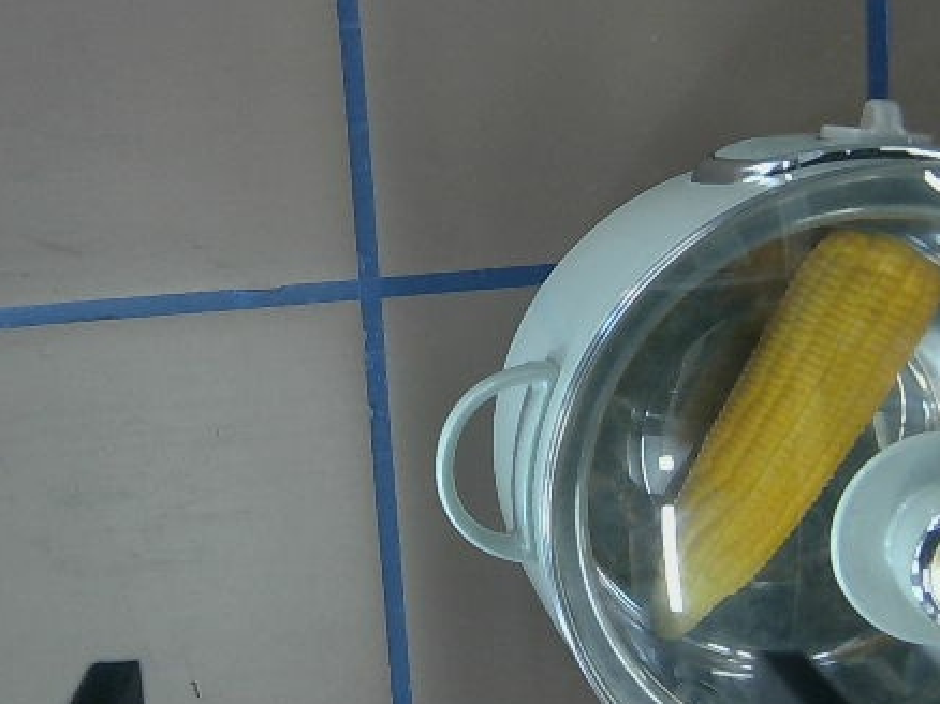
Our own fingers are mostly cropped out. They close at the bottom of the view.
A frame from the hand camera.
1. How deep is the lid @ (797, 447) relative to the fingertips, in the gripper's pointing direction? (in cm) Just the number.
21.9
